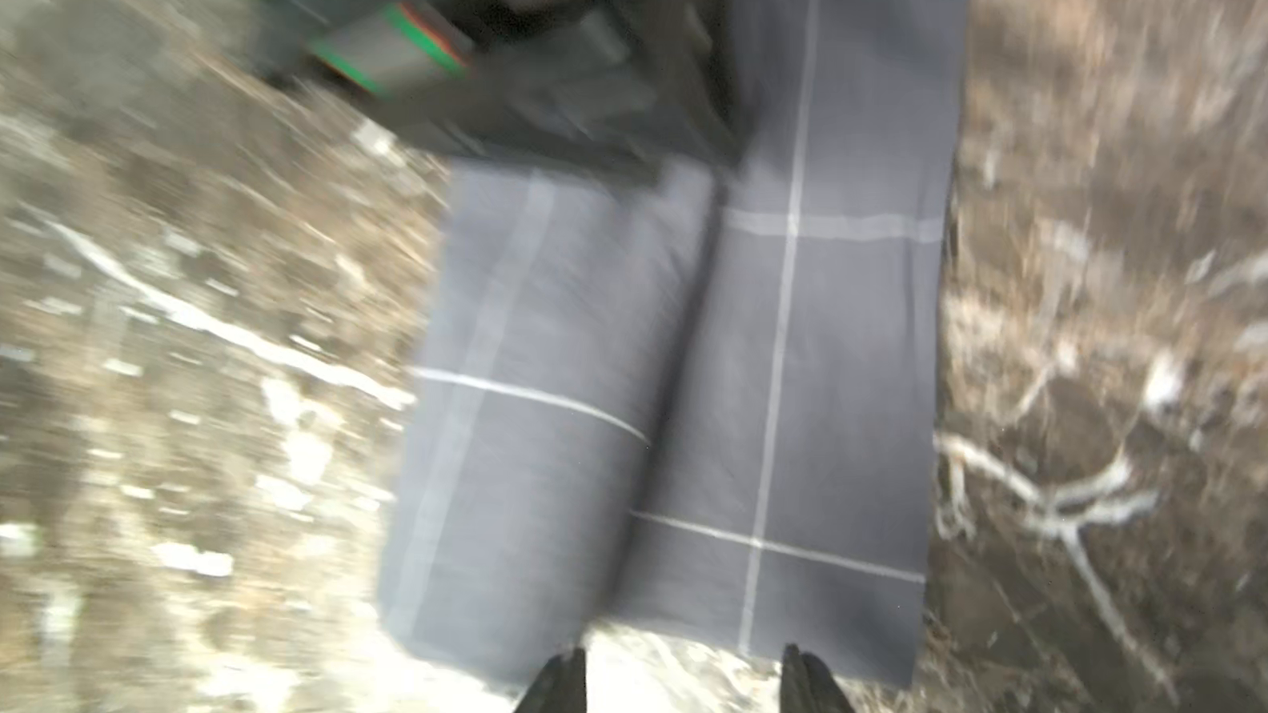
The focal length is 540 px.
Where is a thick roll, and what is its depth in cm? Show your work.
Position in the image: (529, 414)
Edges: (417, 394), (648, 436)
Apparent size = √((648 − 417)² + (436 − 394)²) = 235 px
True size ≈ 6.7 cm
Depth = focal length × true size / apparent size = 540 × 6.7 / 235 = 15.4 cm
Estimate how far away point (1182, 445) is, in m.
0.149
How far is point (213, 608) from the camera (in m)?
0.209
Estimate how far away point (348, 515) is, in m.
0.203
